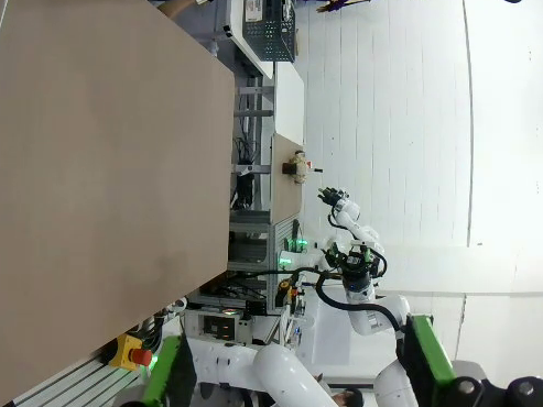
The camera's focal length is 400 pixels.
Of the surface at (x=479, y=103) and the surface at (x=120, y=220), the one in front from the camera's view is the surface at (x=120, y=220).
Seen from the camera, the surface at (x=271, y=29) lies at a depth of 4.1 ft.
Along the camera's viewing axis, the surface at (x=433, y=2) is 13.4 ft out.
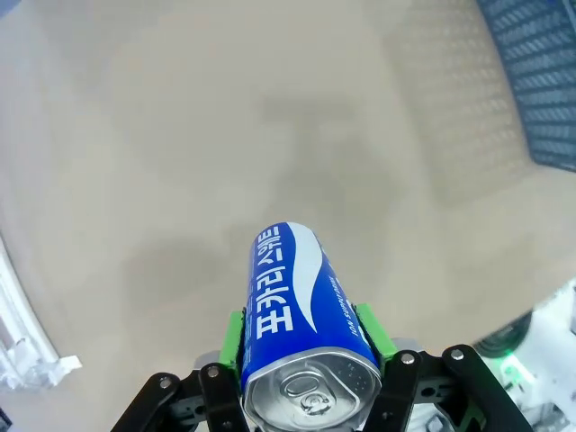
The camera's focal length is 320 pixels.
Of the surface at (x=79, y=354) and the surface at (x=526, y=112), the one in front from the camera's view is the surface at (x=526, y=112).
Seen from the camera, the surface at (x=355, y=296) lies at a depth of 1.1 ft.
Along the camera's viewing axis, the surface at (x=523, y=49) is 0.7 ft out.
